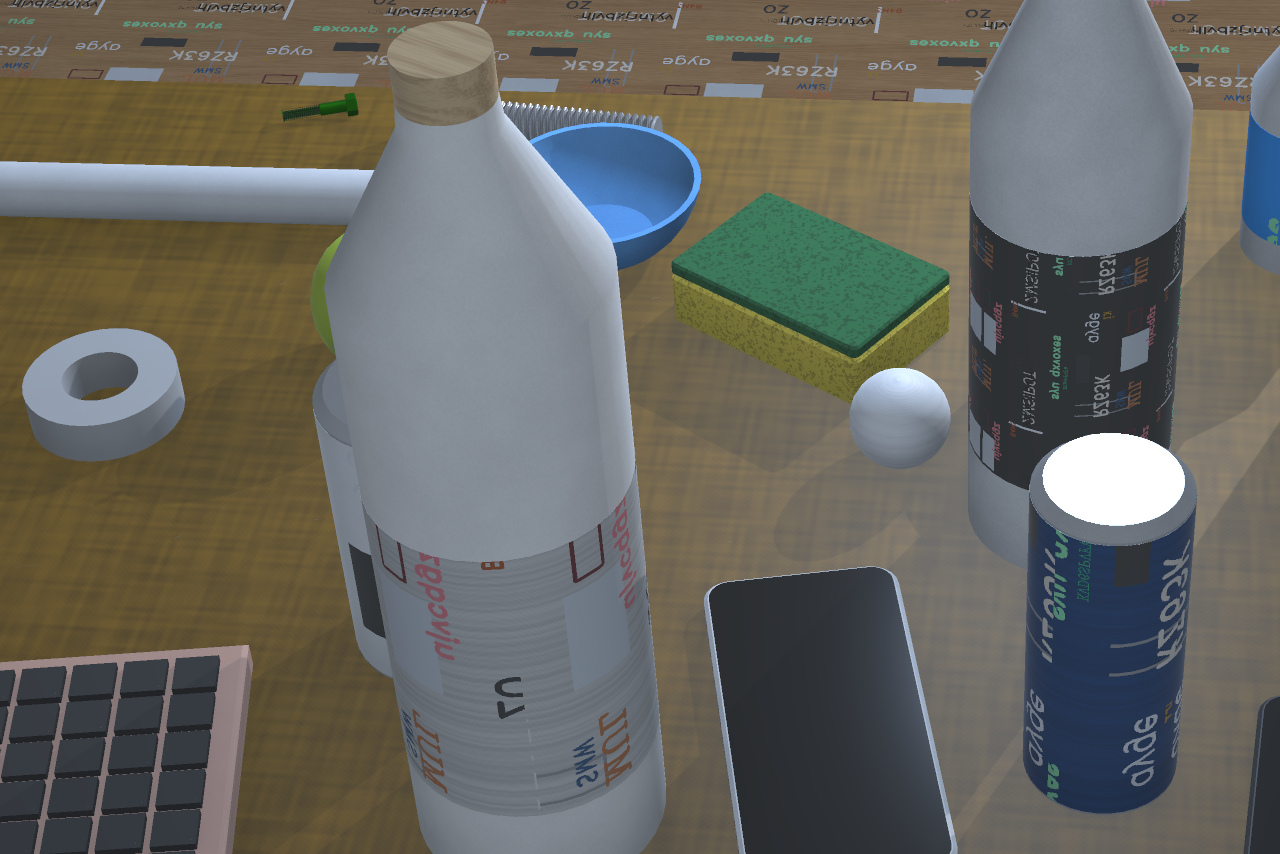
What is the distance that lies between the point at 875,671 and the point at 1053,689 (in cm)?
9.7

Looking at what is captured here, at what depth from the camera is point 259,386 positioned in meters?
1.180

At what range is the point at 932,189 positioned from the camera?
4.115 feet

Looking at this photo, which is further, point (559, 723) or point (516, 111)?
point (516, 111)

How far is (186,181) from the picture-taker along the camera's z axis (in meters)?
1.258

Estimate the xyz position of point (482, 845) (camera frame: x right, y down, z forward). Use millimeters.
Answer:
(-53, 141, 944)

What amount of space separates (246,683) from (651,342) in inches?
9.86

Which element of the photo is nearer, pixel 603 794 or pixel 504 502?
pixel 504 502

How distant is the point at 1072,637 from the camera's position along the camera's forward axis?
35.85 inches

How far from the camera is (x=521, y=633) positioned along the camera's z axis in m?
0.876

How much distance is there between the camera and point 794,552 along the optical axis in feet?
3.536

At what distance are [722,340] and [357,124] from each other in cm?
25.0

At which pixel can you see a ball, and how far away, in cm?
(899, 418), 108.4 cm

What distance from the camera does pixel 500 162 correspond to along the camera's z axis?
0.799 meters

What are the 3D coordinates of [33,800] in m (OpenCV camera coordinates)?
(-0.213, 0.131, 0.982)

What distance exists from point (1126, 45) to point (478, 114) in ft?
0.825

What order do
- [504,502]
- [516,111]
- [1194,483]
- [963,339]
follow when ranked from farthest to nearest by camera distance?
[516,111], [963,339], [1194,483], [504,502]

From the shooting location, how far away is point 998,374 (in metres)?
1.012
